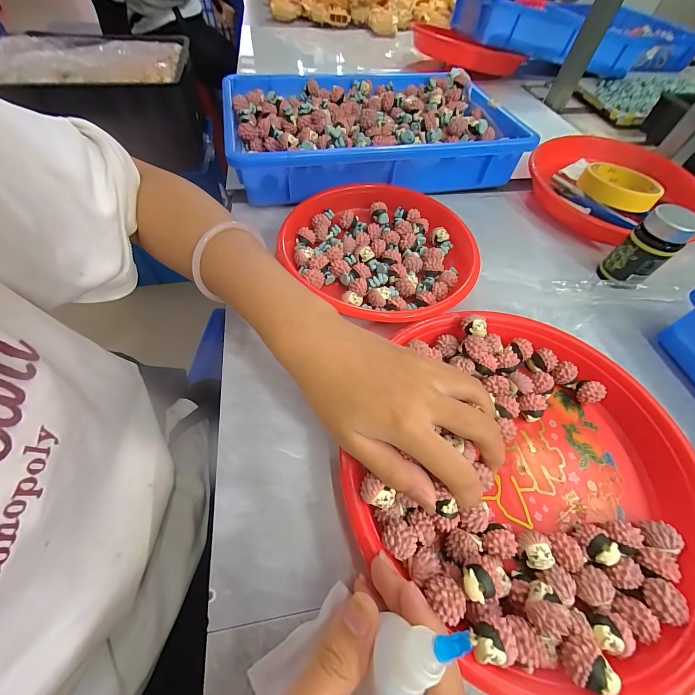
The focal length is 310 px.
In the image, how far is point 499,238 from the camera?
37.3 centimetres

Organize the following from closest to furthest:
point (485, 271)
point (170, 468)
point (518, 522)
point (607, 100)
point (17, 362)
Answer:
point (17, 362)
point (518, 522)
point (170, 468)
point (485, 271)
point (607, 100)

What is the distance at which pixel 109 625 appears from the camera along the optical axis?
0.709 feet

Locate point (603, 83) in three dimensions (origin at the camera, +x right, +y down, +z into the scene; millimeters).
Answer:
(580, -596, 702)

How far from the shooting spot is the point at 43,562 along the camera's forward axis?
18.4 centimetres

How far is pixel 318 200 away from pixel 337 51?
3.250ft

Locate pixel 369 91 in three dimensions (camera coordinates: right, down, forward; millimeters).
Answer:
(33, -389, 471)

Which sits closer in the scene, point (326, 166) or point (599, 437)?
point (599, 437)

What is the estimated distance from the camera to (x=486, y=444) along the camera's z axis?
0.177 meters

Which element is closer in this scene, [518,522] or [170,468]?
[518,522]

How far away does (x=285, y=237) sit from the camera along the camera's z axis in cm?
33.2

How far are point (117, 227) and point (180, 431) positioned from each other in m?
0.220

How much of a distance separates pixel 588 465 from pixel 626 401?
5.8 cm

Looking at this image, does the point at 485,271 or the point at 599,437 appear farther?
the point at 485,271

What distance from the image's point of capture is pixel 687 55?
782 millimetres

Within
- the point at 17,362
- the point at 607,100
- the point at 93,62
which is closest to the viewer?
the point at 17,362

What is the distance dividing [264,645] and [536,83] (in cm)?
107.4

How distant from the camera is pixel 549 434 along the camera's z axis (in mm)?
241

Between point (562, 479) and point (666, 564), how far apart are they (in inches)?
2.43

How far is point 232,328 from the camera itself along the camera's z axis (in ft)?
0.923

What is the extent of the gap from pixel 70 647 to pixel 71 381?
16.5 cm

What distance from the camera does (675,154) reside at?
1.407 feet

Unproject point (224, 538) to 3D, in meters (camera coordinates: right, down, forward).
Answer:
(-0.077, 0.119, 0.194)
